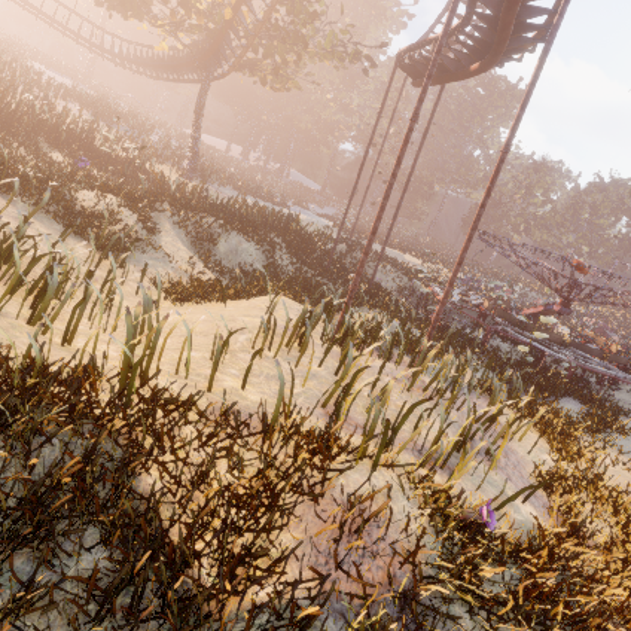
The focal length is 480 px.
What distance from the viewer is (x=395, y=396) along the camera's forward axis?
30.1 ft

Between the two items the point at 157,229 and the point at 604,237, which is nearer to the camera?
the point at 157,229

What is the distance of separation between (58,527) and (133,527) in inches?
25.4

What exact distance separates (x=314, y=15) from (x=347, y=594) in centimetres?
2744

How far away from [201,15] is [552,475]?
26.0m

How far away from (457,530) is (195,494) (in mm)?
3007

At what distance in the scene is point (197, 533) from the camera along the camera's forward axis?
3.97 m

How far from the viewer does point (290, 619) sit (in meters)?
3.52

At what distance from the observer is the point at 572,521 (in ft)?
23.0

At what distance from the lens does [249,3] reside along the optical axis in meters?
23.1

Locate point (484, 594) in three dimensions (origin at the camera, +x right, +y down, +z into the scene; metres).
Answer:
(1.60, 2.64, 4.44)

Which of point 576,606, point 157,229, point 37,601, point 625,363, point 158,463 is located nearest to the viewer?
point 37,601

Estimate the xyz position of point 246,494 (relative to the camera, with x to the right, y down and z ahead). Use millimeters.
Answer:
(-613, 1612, 4295)

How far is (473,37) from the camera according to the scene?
13743mm

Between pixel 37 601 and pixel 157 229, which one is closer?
pixel 37 601

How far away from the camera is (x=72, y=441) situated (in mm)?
4743

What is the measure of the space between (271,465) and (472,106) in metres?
78.6

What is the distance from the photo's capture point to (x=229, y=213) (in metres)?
21.2

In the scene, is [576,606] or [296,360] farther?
[296,360]

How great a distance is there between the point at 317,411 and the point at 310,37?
2763 centimetres

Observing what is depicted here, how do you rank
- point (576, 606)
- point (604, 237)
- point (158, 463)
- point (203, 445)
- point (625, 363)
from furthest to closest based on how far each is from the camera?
1. point (604, 237)
2. point (625, 363)
3. point (576, 606)
4. point (203, 445)
5. point (158, 463)

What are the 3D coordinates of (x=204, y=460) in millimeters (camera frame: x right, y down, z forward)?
(-1057, 1398, 4618)

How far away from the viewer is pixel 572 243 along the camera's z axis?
71464 mm
